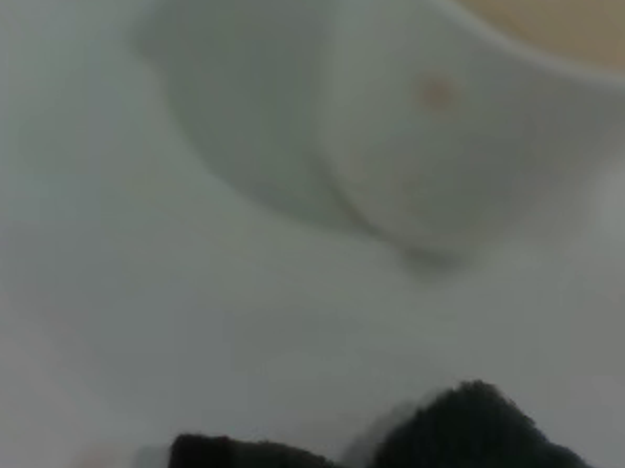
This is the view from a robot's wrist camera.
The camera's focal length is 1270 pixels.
1. Please tell me the depth of point x=103, y=30 as seen from the camera. Reply in plain English.
26 cm.
2. How far do you reckon point x=149, y=324 is from point x=317, y=38? Reply in plain English.
Close to 7 cm.
3. Quick one: depth of point x=110, y=64? Reply in plain English.
It's 25 cm away.
4. Please tell me the depth of point x=149, y=324 as seen from the camera. Reply in plain English.
Approximately 23 cm.
5. Tell me how far it is between point x=223, y=280 and point x=103, y=30. Reply in plain English.
The distance is about 6 cm.
6. Find the depth of point x=303, y=372. Reply in plain English.
I'd say 23 cm.
7. I'd like the distance from the camera to point x=40, y=299. Reply in plain English.
Depth: 23 cm.
